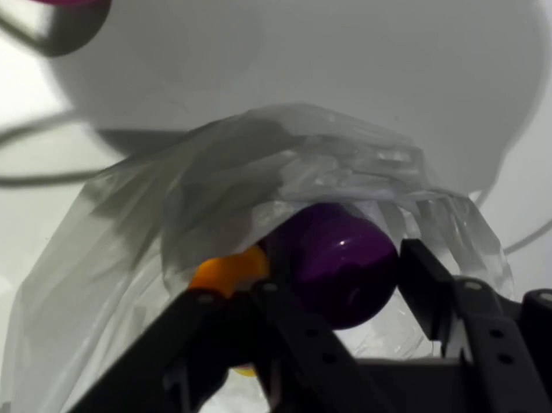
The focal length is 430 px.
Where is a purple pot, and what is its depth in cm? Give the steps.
Position in the image: (344, 257)
Edge pixels: (291, 217), (382, 307)
Span in the image = sqrt((382 - 291)^2 + (307 - 217)^2) = 128 px
Real span: about 5.0 cm
Depth = focal length * real span / span in the image = 430 * 5.0 / 128 = 16.8 cm
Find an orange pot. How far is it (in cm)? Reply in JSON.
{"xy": [232, 271], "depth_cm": 14.1}
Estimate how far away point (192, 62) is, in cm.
17.7
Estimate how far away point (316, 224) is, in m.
0.156
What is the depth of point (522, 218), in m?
0.260
